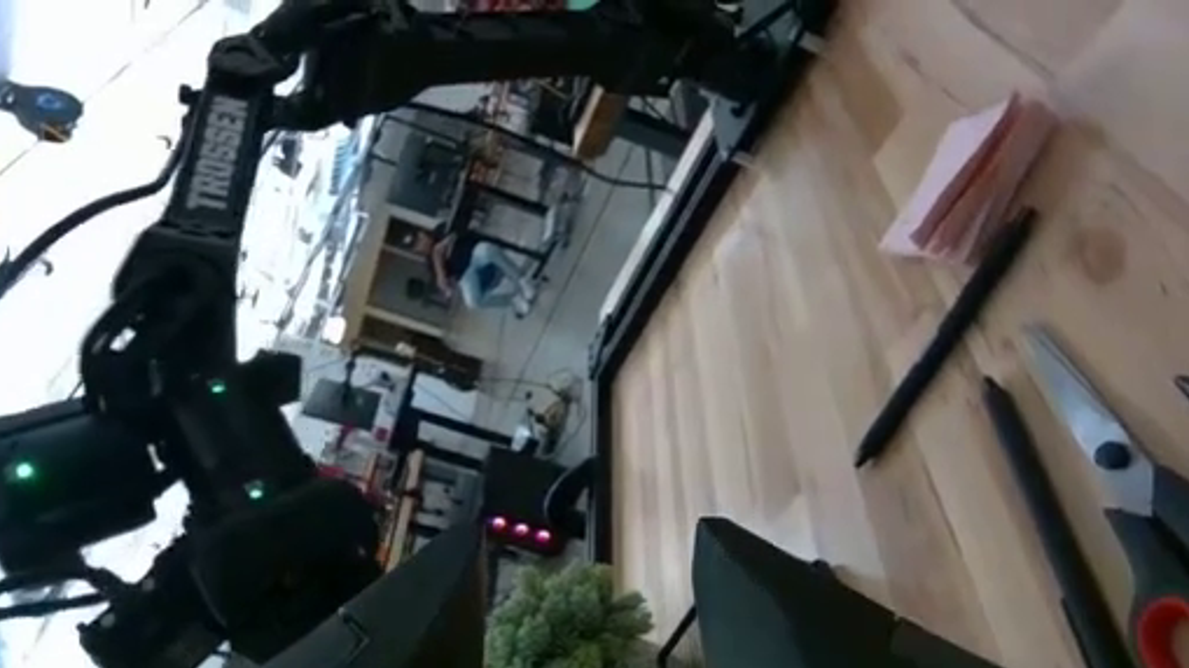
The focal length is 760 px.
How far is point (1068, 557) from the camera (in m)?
0.267
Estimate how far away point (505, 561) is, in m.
4.082
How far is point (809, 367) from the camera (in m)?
0.481
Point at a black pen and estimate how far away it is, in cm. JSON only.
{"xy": [1005, 246], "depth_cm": 33.8}
